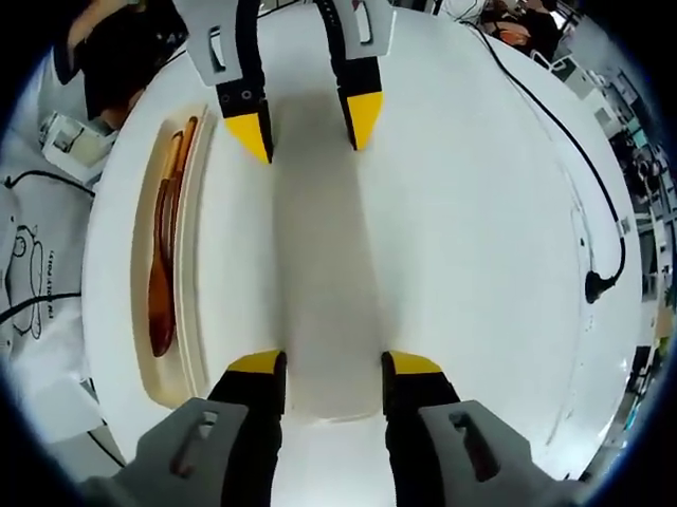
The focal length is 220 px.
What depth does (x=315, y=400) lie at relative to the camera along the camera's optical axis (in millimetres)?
117

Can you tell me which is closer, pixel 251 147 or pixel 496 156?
pixel 251 147

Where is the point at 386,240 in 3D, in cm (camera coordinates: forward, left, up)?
(13.4, -3.1, 0.7)

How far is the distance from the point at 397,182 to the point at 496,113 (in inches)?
6.62

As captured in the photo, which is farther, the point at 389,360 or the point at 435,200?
the point at 435,200

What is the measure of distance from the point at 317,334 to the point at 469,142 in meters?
0.19

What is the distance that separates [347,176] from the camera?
0.14 metres

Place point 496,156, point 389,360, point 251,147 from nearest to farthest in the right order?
1. point 389,360
2. point 251,147
3. point 496,156

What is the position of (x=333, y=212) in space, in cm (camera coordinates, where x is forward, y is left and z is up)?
(13.7, 0.2, 2.5)

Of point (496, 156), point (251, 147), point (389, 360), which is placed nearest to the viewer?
point (389, 360)

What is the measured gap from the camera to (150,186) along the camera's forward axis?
0.13 meters

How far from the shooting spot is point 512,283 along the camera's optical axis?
5.02 inches

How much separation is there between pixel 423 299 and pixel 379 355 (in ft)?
0.14

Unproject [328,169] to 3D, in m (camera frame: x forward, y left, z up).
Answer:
(0.143, 0.005, 0.056)

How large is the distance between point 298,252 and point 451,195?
0.365 feet

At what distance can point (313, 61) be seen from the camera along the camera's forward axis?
0.551ft

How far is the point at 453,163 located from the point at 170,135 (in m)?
0.24

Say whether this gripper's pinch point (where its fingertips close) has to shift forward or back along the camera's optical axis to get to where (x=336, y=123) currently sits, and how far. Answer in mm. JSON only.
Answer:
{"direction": "forward", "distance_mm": 23}

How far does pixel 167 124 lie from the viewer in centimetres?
13.4

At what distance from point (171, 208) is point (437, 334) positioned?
0.675ft

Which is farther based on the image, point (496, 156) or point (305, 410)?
point (496, 156)

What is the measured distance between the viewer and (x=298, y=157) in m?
0.14

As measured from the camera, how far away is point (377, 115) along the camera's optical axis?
4.43 inches

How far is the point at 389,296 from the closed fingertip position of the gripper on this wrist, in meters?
0.04

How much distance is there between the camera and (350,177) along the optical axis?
0.14 metres

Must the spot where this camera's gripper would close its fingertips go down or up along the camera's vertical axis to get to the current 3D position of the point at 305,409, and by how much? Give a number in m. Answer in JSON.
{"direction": "down", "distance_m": 0.045}

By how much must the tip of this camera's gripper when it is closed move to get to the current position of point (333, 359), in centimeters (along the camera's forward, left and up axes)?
(-0.6, 1.3, -0.8)
